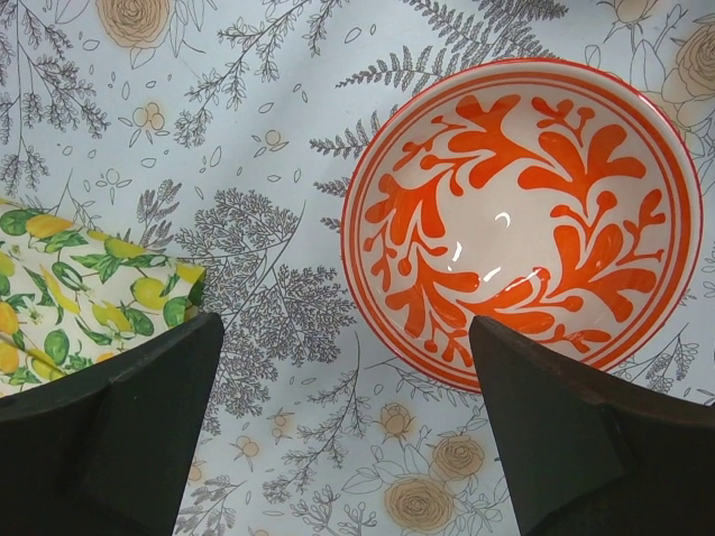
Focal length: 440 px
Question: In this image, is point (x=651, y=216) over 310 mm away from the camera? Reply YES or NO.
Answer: NO

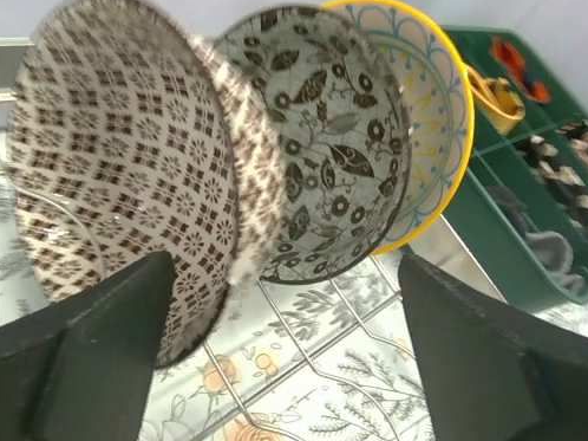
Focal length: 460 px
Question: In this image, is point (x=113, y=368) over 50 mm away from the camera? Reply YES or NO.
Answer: YES

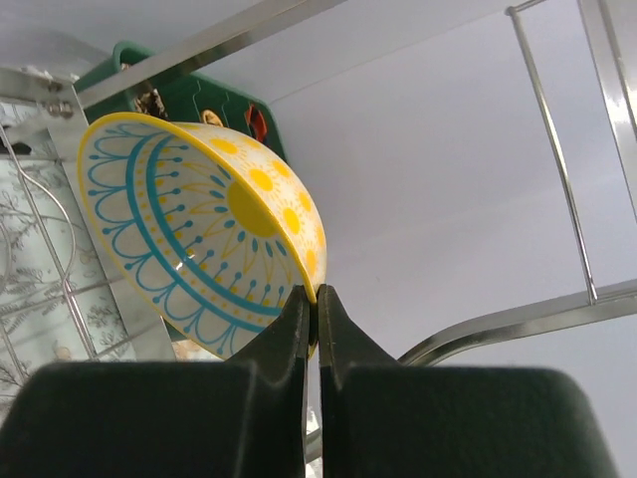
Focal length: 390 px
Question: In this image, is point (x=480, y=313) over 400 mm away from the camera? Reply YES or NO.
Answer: YES

